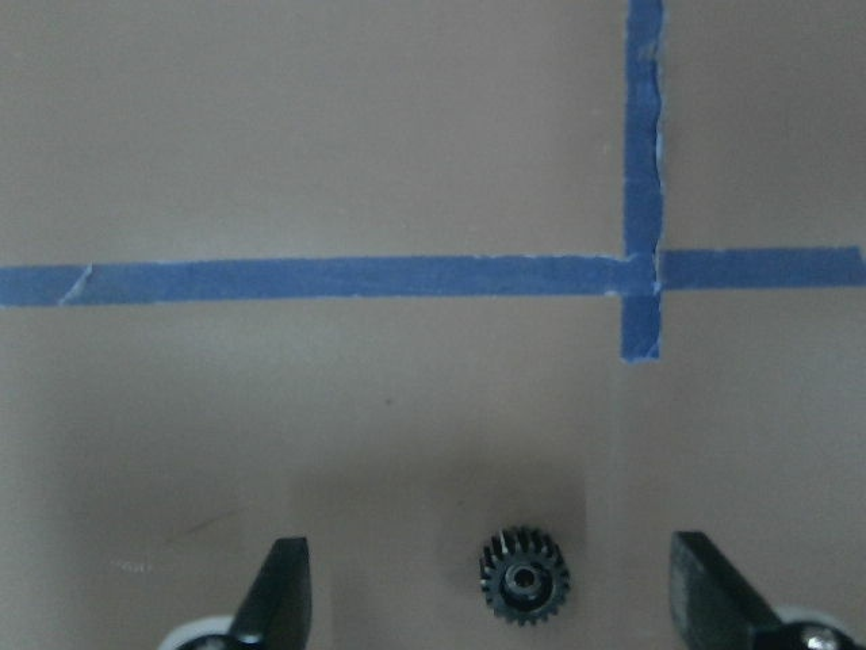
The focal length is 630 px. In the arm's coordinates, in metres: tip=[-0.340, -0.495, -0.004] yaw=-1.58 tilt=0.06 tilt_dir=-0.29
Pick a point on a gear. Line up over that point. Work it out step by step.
Gear: pixel (524, 572)
Going straight down, the gripper lands at: (485, 552)
Error right in the picture ≈ 0.010 m
Error up in the picture ≈ -0.005 m
Picture right, in the arm's axes = (cos(yaw), sin(yaw)) = (cos(-1.58), sin(-1.58)) = (-0.009, -1.000)
Picture up, in the arm's axes = (-sin(yaw), cos(yaw)) = (1.000, -0.009)
Move = error right · picture right + error up · picture up = 0.010 · (-0.009, -1.000) + (-0.005) · (1.000, -0.009) = (-0.005, -0.010) m
New position = tip + move = (-0.340, -0.495) + (-0.005, -0.010) = (-0.345, -0.505) m
Length of the move = √((-0.005)² + (-0.010)²) = 0.011 m
Lined up to begin with (within 0.02 m)? 0.011 < 0.02, so yes
